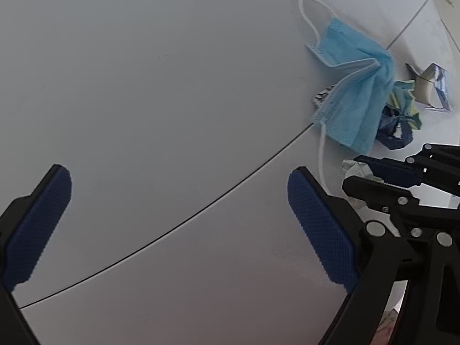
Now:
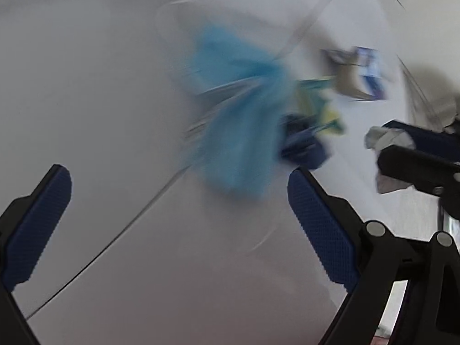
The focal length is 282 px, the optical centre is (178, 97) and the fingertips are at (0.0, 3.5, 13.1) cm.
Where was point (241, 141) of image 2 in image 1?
[359, 107]
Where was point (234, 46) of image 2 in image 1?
[357, 38]
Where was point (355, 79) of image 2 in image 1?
[428, 91]
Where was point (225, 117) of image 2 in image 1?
[350, 85]
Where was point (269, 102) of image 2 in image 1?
[384, 79]
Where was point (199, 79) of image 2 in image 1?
[327, 57]
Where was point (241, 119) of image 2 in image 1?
[362, 89]
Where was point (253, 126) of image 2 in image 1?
[369, 96]
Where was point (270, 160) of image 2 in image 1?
[376, 128]
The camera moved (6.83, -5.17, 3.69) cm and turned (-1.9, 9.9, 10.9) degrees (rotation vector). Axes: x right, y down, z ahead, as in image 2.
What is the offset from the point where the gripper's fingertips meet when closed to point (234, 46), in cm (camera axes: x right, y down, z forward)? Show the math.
In image 1: (357, 38)
Lens distortion: too large to triangulate
Estimated depth ~ 20.9 cm
Right of the camera ~ 4.3 cm
Down from the camera ~ -3.8 cm
Offset = (right, down, depth) - fingertips = (4.3, -3.8, 20.9) - (0.0, 3.5, 13.1) = (4.3, -7.3, 7.8) cm
Would closing now pinch that exact spot? no
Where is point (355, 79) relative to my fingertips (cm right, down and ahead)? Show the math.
In image 1: (428, 91)
Lens distortion: too large to triangulate
Estimated depth ~ 25.3 cm
Right of the camera ~ 18.6 cm
Down from the camera ~ -1.8 cm
Offset = (right, down, depth) - fingertips = (18.6, -1.8, 25.3) - (0.0, 3.5, 13.1) = (18.6, -5.3, 12.2) cm
Would closing now pinch that exact spot? no
